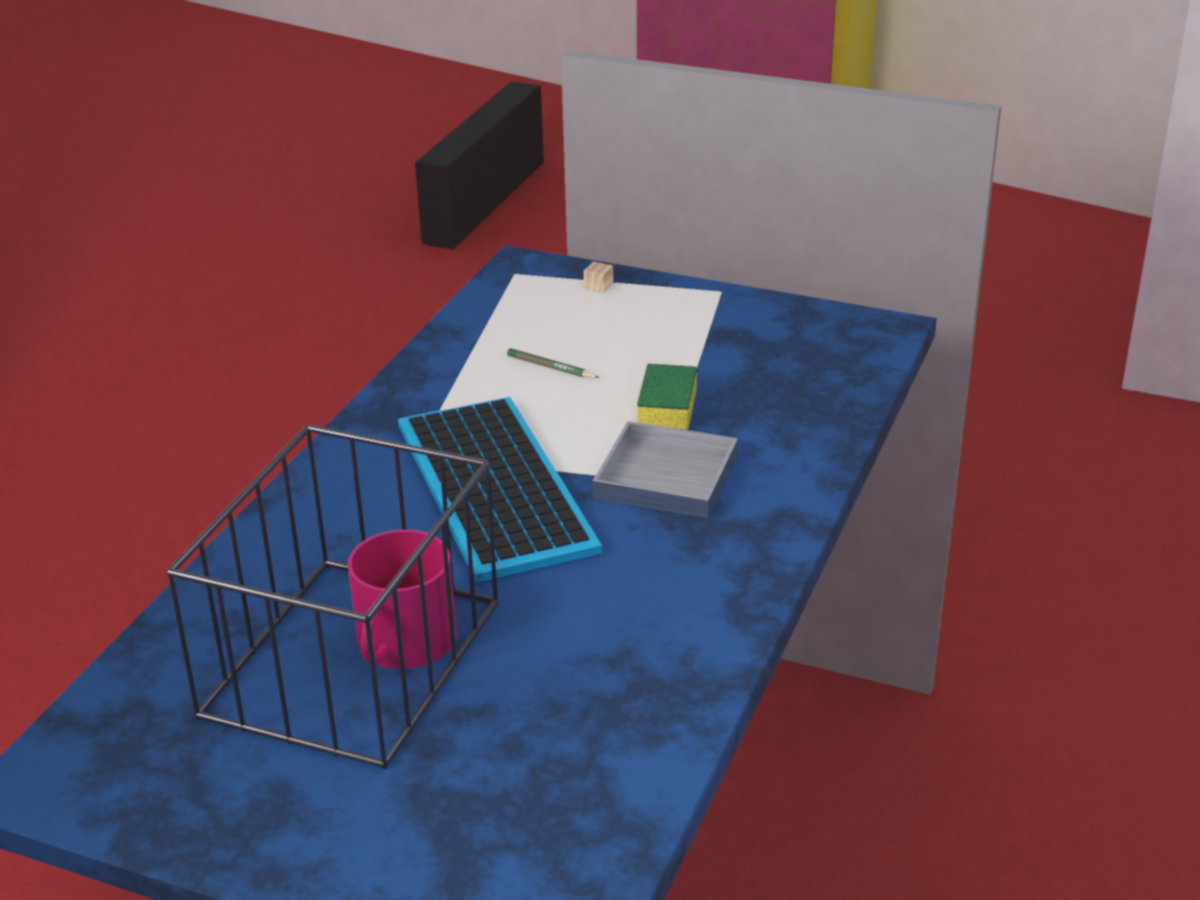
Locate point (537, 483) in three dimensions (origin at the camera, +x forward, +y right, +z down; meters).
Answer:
(1.775, -0.065, 0.035)

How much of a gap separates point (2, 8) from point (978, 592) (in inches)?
159.36

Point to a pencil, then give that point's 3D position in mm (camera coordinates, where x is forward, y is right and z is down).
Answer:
[550,363], at (1991, -58, -101)

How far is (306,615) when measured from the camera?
5.323ft

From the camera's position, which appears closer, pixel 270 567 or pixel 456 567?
pixel 270 567

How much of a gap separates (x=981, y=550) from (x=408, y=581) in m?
1.641

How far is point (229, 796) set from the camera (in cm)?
142.4

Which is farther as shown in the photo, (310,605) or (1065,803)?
(1065,803)

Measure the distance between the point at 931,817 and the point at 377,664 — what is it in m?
1.220

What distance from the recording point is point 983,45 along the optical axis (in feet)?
13.563

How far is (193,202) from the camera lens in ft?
14.034

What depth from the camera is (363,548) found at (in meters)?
1.567

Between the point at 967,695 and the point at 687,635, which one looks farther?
the point at 967,695

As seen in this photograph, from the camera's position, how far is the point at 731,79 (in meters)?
2.279

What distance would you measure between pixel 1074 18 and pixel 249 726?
3125 mm

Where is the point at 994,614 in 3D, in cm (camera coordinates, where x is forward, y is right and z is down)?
(286.3, 66.1, 27.6)

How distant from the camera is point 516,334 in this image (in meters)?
2.067

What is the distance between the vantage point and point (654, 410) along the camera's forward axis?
1.872 m

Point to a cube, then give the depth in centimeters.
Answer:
(598,277), 214.0 centimeters
